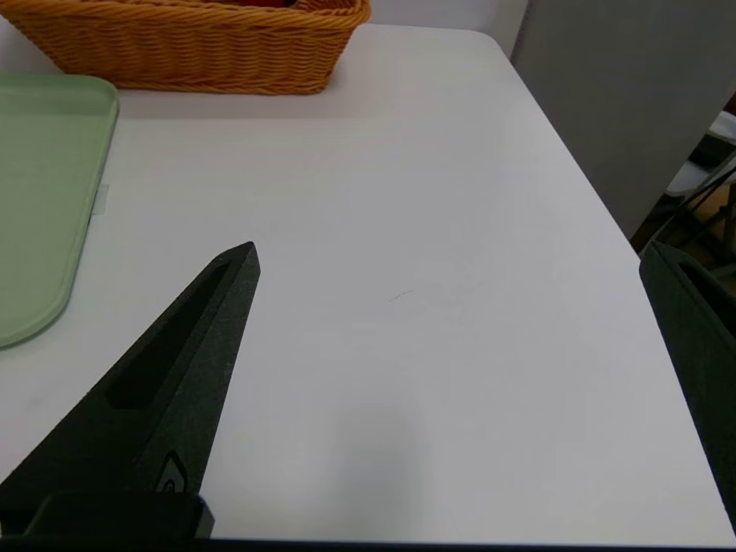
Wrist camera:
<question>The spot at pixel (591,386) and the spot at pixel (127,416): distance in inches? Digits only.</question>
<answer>11.5</answer>
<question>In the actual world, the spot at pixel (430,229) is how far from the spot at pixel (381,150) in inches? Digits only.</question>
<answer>3.9</answer>
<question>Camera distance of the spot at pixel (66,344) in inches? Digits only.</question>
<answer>11.3</answer>
